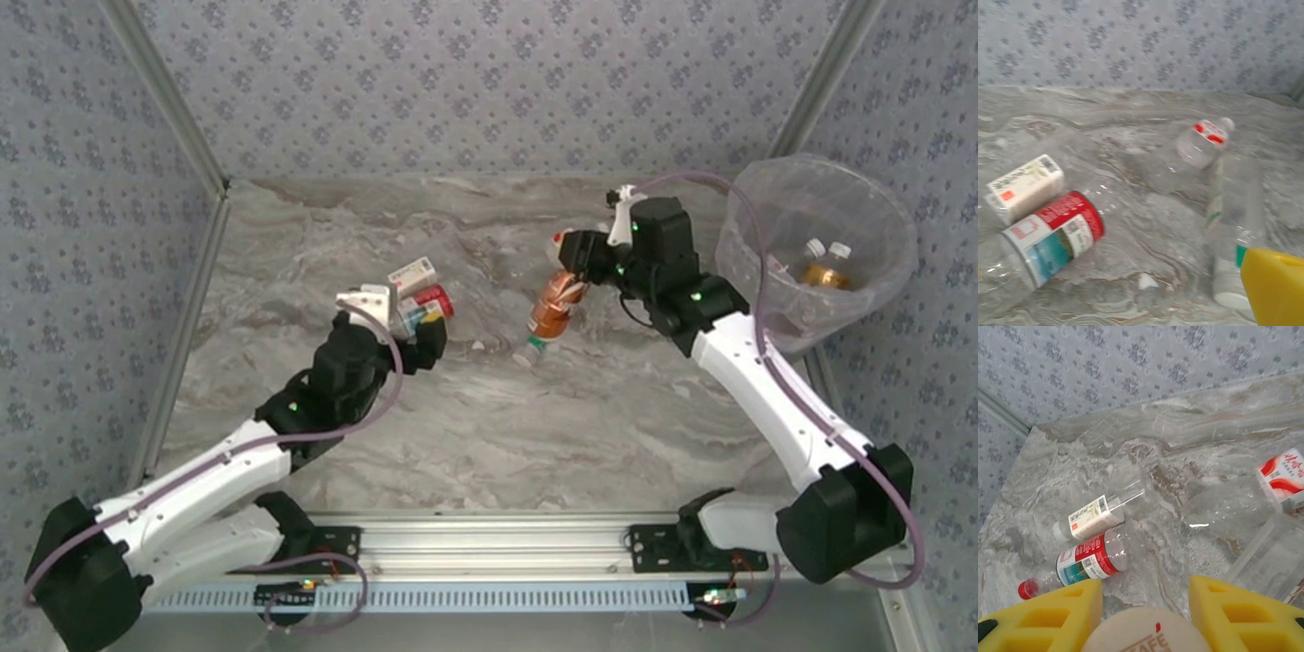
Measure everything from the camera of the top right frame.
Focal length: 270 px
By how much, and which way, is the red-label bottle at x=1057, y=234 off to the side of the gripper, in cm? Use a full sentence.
In the left-right direction, the red-label bottle at x=1057, y=234 is displaced from the claw by 4.8 cm left.
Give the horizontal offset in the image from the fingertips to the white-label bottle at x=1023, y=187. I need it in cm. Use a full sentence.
To be in line with the white-label bottle at x=1023, y=187, the fingertips should slide 9.6 cm left.
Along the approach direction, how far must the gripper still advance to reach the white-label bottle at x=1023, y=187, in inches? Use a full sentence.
Measured along the approach axis, the fingertips are short of the white-label bottle at x=1023, y=187 by 7.5 in.
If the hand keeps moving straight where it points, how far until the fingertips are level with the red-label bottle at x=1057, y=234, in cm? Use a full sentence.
Along the tool axis, the red-label bottle at x=1057, y=234 sits beyond the tool tip by 13.3 cm.
